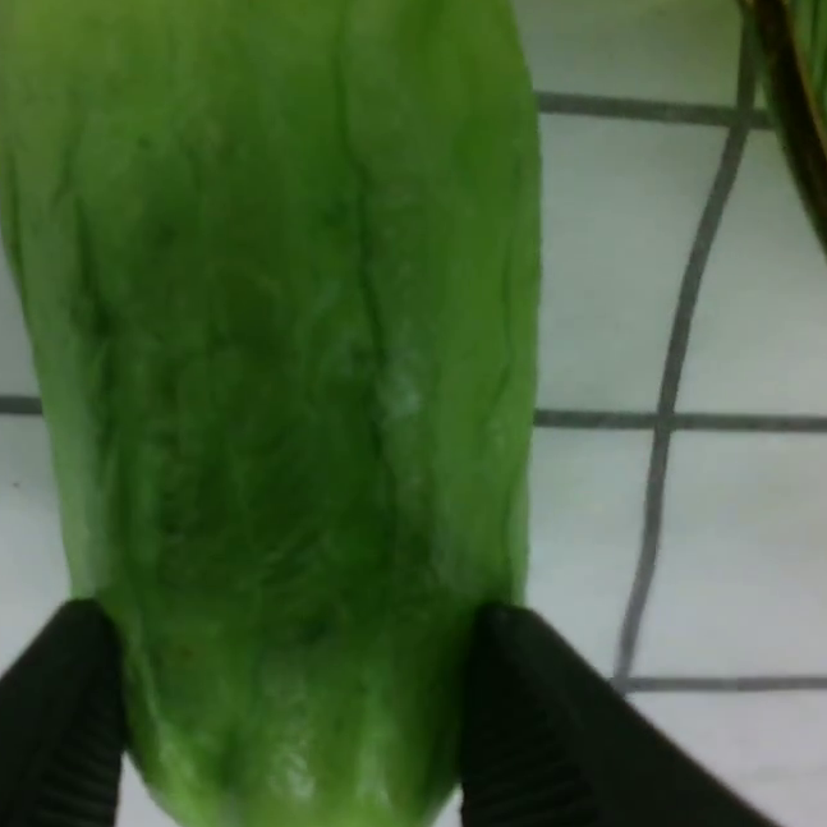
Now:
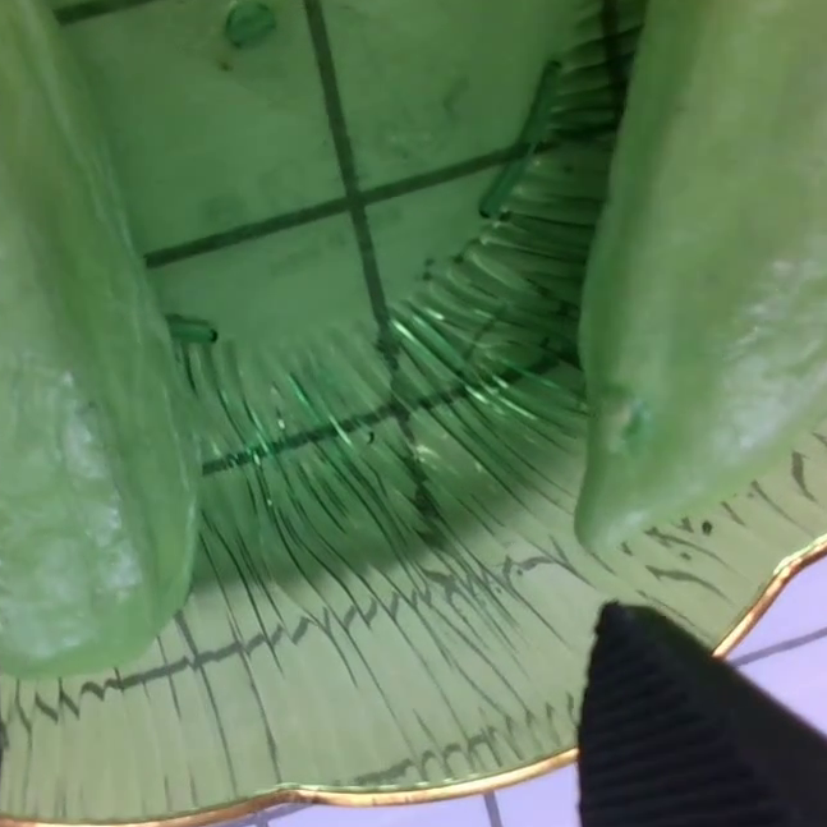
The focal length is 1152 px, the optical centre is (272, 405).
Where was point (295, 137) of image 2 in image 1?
out of view
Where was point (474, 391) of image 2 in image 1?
out of view
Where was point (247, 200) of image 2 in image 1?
out of view
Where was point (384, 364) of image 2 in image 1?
out of view
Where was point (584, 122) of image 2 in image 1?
out of view
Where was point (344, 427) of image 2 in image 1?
out of view
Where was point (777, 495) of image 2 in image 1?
out of view
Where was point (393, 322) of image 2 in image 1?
out of view
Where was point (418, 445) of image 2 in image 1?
out of view
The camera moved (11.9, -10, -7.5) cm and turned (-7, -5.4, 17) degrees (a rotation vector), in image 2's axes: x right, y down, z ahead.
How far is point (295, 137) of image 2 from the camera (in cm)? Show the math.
Match in image 1: out of view, so can't triangulate
Depth ≈ 18.8 cm
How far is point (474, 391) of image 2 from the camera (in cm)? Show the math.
Match in image 1: out of view, so can't triangulate
Depth ≈ 21.1 cm
